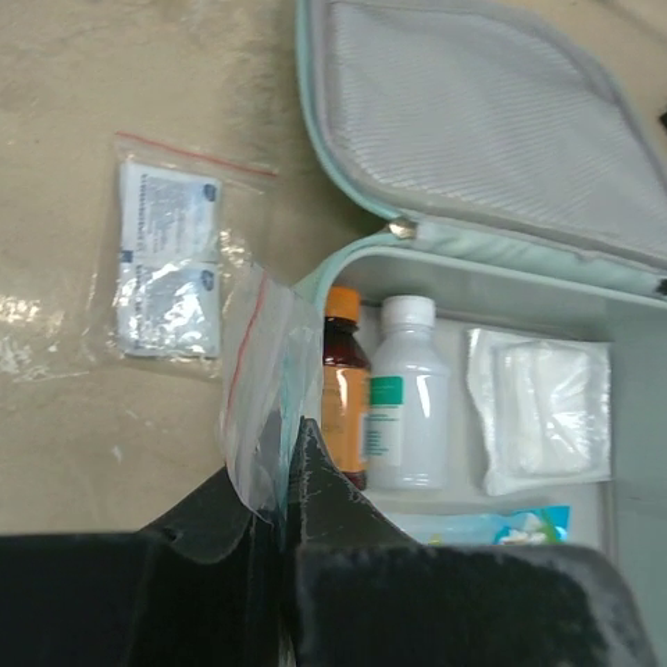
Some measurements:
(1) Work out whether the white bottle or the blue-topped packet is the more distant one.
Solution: The blue-topped packet.
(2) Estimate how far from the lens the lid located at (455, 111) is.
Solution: 29.6 centimeters.
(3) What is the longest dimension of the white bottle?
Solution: 9.8 centimeters.
